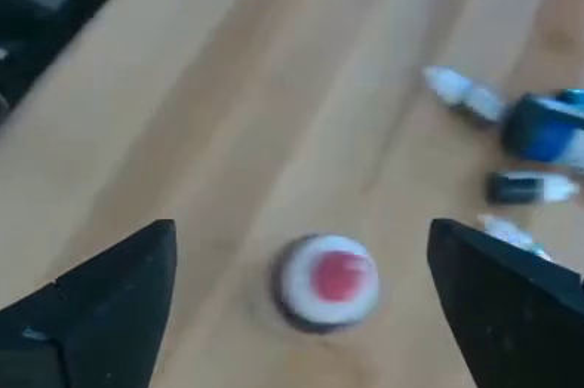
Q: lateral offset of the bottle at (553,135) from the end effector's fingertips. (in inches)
5.5 in right, roughly.

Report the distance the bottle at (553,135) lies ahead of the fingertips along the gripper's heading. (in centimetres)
14.9 cm more.

